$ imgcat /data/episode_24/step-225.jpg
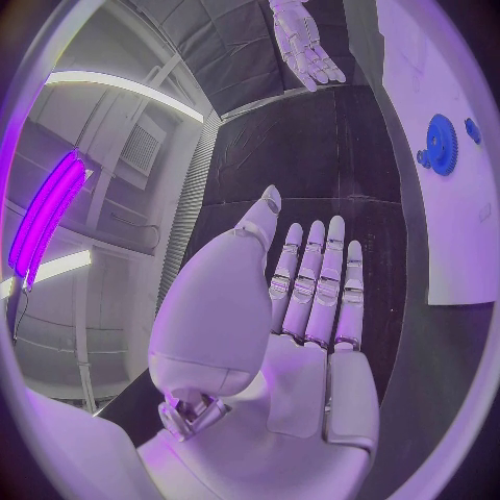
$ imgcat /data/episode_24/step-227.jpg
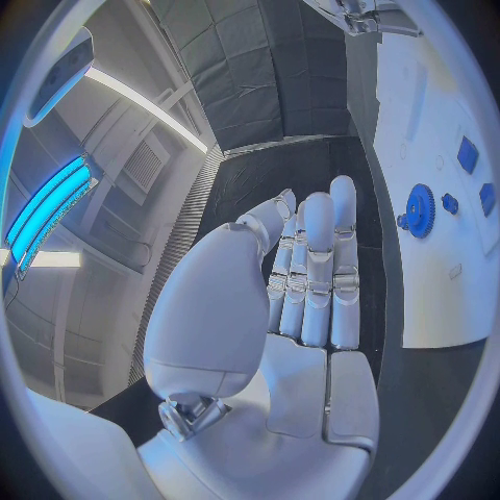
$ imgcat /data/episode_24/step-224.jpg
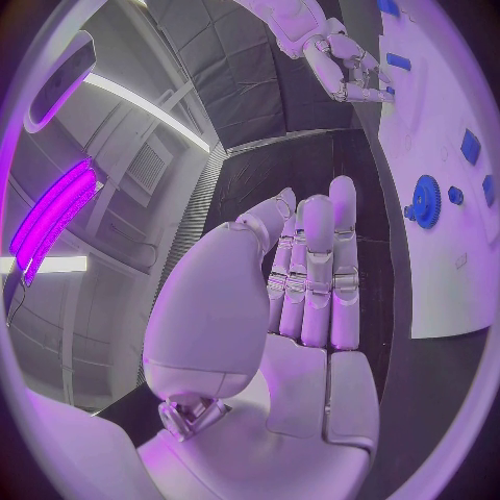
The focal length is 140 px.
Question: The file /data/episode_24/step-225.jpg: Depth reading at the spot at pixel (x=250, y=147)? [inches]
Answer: 37.2

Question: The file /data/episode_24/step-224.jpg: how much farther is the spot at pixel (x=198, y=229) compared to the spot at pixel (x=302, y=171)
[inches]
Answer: 10.9

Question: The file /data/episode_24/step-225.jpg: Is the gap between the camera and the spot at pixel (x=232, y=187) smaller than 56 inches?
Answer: yes

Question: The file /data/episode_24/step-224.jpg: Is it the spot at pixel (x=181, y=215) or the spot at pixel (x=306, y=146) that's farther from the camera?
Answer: spot at pixel (x=181, y=215)

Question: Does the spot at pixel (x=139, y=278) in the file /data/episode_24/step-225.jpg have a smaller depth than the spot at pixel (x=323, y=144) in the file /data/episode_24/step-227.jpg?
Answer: no

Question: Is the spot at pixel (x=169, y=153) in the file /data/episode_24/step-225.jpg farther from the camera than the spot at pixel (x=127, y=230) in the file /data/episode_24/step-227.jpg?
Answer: yes

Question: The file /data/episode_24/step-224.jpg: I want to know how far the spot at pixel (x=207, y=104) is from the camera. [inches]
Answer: 37.6

